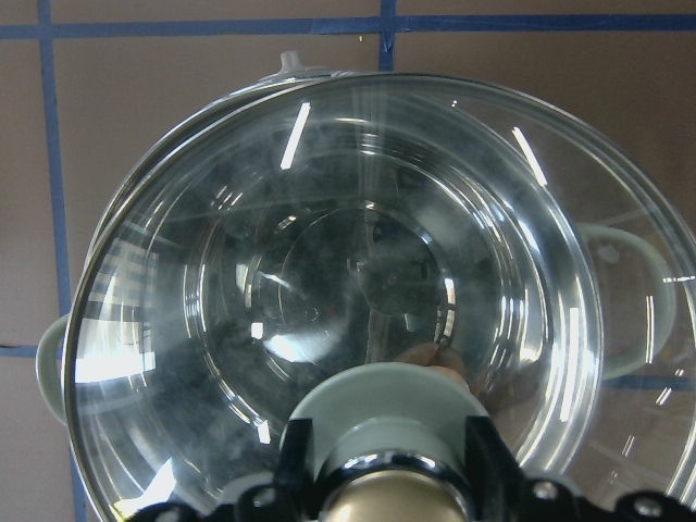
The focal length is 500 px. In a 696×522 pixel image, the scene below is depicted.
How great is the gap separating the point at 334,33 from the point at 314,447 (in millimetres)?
278

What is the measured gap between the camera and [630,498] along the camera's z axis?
0.104 m

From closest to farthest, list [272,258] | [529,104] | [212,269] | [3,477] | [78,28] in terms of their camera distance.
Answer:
[529,104] < [212,269] < [272,258] < [78,28] < [3,477]

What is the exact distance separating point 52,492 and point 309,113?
396 mm

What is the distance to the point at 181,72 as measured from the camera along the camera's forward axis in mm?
348

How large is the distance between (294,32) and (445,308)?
0.208m

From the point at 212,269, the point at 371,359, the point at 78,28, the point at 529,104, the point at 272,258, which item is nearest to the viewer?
the point at 529,104

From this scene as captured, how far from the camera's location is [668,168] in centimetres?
32.4

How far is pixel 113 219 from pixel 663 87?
1.078ft

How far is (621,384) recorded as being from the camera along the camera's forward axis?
13.71 inches

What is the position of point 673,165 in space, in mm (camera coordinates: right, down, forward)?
(206, -59, 324)

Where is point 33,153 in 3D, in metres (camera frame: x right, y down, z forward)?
(-0.237, -0.076, 0.368)

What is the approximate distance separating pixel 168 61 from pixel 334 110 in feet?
0.665

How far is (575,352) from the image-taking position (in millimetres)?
228

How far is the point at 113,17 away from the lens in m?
0.348

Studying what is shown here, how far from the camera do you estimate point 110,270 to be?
0.195 metres

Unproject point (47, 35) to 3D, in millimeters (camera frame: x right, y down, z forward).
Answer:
(-218, -158, 355)

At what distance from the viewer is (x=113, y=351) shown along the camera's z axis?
20.7 cm

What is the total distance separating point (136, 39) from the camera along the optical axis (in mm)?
348

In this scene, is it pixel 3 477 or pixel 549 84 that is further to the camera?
pixel 3 477

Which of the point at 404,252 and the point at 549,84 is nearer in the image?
the point at 404,252

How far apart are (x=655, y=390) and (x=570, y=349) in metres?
0.166

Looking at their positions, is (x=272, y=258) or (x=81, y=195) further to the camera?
(x=81, y=195)
